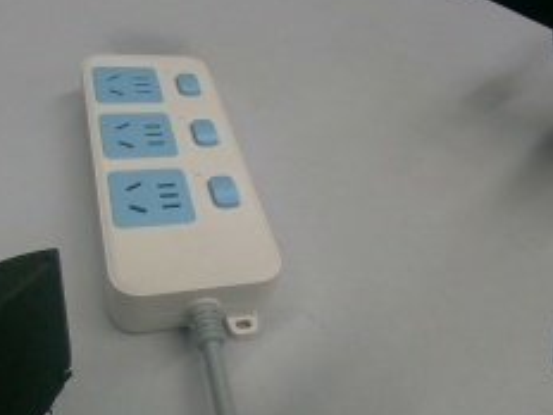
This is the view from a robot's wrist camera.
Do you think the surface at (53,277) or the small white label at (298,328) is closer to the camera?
not visible

